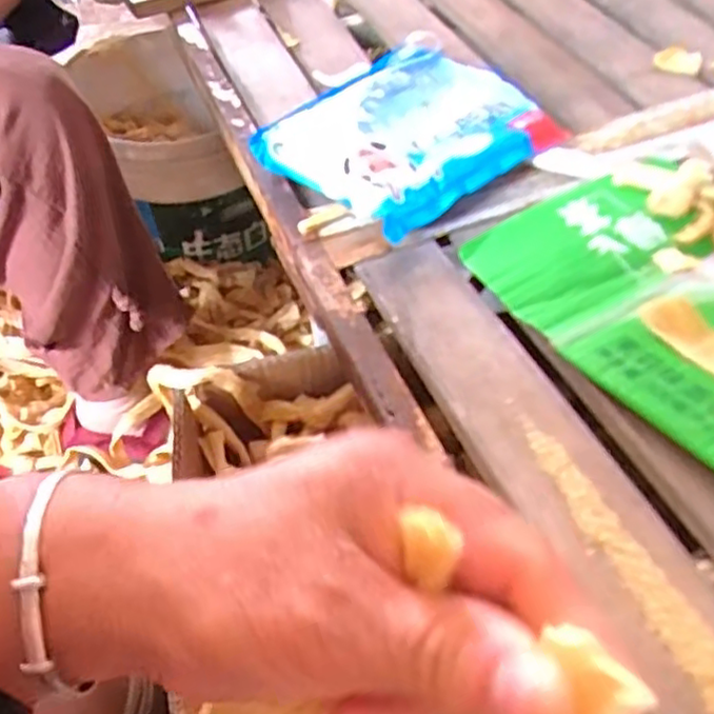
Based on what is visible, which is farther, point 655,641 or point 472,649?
point 655,641

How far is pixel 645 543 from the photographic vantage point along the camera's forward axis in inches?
12.58

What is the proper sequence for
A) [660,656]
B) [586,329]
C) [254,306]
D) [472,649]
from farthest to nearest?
[254,306] > [586,329] > [660,656] > [472,649]

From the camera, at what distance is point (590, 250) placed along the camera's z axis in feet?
1.434

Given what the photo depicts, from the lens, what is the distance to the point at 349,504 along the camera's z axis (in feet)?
0.526

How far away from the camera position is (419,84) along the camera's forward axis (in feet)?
1.788

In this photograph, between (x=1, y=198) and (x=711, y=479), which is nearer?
(x=711, y=479)

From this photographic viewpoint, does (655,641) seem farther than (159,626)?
Yes

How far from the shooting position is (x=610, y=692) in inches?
5.26

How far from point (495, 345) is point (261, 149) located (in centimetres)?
23.2

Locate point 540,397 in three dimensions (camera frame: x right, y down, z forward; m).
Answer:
(0.099, 0.022, 0.378)

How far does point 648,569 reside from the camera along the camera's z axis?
31.2cm

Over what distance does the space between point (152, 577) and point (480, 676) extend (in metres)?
0.078

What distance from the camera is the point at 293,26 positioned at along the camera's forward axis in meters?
0.657

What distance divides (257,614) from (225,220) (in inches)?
27.25

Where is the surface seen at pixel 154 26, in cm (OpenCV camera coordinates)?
(-24.0, -39.1, 83.0)

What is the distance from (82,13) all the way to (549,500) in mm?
769

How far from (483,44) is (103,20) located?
1.520 feet

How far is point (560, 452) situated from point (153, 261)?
368 mm

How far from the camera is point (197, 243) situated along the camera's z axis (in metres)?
0.814

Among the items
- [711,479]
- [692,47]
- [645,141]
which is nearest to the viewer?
[711,479]

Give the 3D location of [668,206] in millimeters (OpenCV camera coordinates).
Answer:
(202, -97, 454)

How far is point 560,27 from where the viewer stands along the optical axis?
640 mm
